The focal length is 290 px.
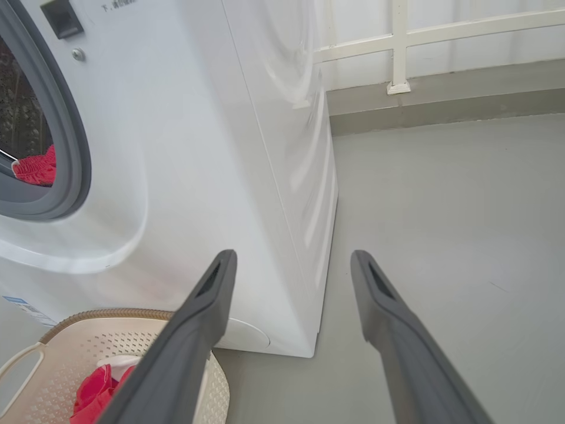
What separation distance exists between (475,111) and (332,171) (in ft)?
1.684

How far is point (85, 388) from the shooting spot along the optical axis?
1.351 ft

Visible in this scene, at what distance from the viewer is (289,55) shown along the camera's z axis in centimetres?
31.5

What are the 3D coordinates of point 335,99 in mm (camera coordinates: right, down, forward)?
(178, -375, 960)

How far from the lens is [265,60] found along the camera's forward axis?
24.6 centimetres

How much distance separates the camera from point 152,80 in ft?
0.564

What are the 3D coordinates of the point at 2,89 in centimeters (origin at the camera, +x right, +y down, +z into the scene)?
(-41.8, -18.3, 41.3)

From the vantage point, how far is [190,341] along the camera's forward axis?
6.6 centimetres

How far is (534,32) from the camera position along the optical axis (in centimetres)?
83.4

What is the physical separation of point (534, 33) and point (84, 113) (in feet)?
3.945

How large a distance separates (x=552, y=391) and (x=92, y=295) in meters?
0.594

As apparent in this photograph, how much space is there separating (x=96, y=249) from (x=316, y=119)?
353 mm

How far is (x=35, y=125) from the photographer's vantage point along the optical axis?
0.430 meters

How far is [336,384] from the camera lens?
0.388 metres

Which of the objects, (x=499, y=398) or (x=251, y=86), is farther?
(x=499, y=398)

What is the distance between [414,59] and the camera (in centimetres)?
94.7

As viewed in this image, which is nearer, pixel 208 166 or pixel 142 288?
pixel 208 166

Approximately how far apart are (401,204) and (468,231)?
138mm

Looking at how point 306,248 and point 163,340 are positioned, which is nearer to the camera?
point 163,340

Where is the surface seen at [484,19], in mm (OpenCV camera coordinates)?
(557, -531, 767)

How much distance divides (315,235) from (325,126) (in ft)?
0.727

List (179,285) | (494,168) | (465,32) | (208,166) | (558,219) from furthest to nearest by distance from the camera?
(465,32)
(494,168)
(558,219)
(179,285)
(208,166)

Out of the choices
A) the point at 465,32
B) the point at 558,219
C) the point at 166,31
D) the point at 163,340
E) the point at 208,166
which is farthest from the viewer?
the point at 465,32
